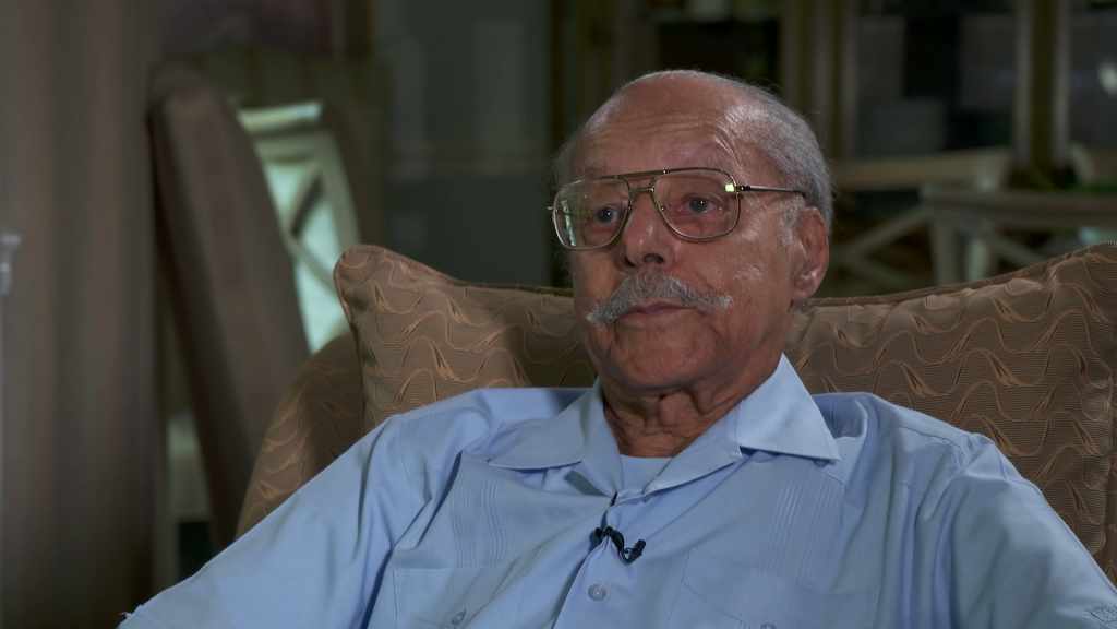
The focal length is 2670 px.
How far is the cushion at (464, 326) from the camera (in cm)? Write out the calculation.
Edge pixels: (354, 339), (571, 295)
Real size ≈ 14.9 cm
Size in the image = √((571 − 354)² + (339 − 295)²) = 221 px
Depth = focal length × real size / size in the image = 2670 × 14.9 / 221 = 180.0 cm
